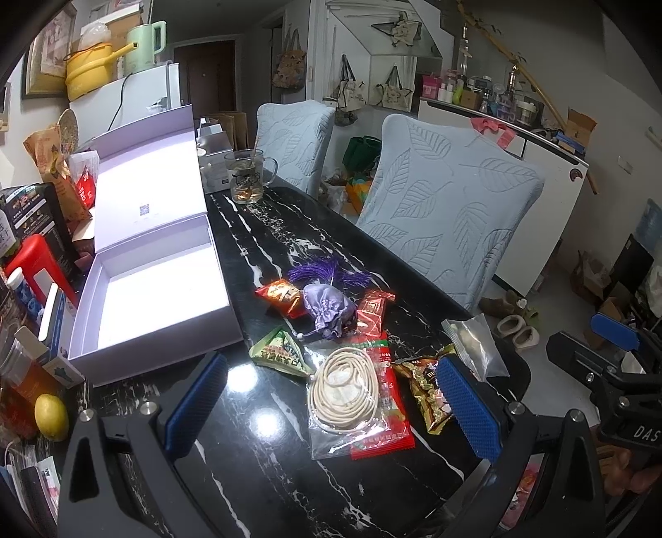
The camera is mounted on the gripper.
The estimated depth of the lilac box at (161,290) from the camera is 31.5 centimeters.
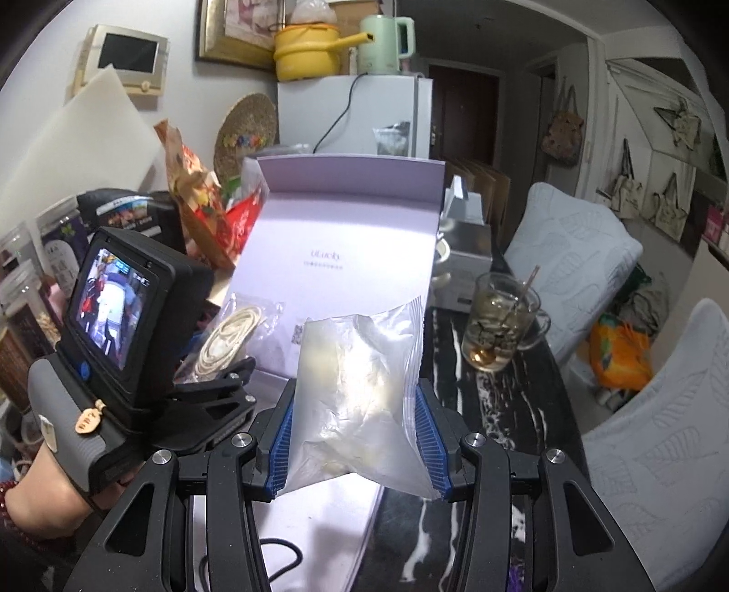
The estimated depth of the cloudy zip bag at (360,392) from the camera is 10.0 centimeters.
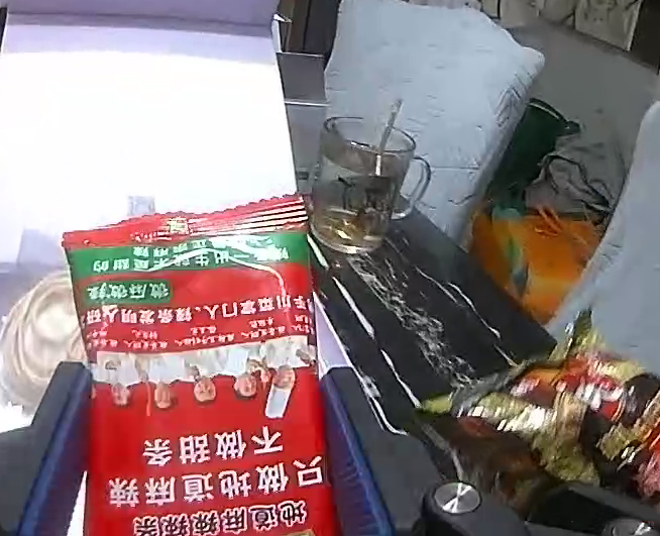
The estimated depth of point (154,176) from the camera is 40.7 centimeters.
